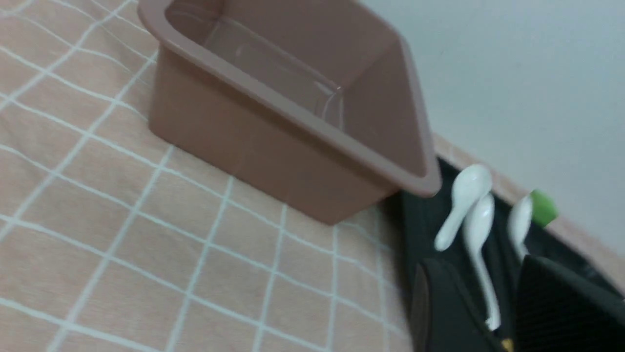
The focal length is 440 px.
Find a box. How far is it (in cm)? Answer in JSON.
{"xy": [254, 146], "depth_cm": 29.5}
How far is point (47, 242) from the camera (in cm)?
21.7
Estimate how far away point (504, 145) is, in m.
0.65
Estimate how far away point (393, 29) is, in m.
0.51
